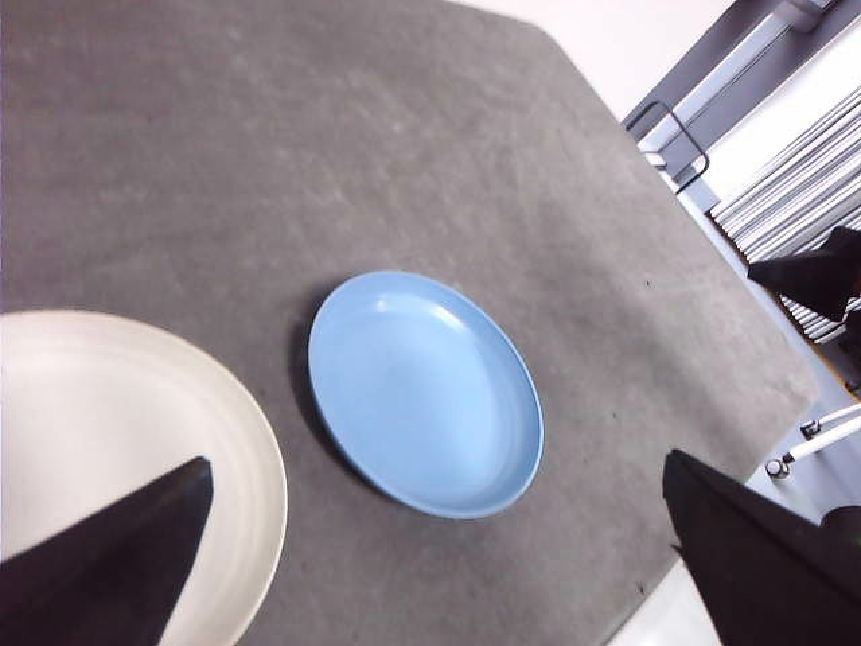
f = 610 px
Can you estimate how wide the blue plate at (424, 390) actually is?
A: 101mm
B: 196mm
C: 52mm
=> B
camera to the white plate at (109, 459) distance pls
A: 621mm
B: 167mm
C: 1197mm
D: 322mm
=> D
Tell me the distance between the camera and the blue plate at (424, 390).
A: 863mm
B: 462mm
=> B
